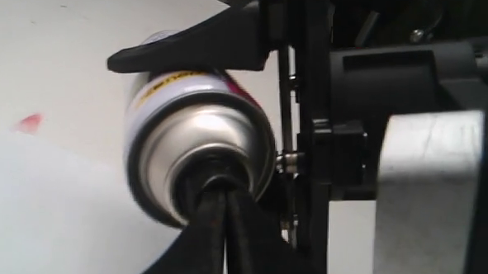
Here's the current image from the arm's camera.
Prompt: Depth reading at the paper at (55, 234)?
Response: The estimated depth of the paper at (55, 234) from the camera is 278 millimetres.

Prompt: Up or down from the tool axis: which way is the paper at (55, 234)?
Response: In the end effector's frame, pointing straight at the paper at (55, 234) requires the gripper to move down.

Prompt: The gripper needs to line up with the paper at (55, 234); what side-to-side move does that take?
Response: Compared with the fingertips, the paper at (55, 234) sits off to the side by 115 millimetres left.

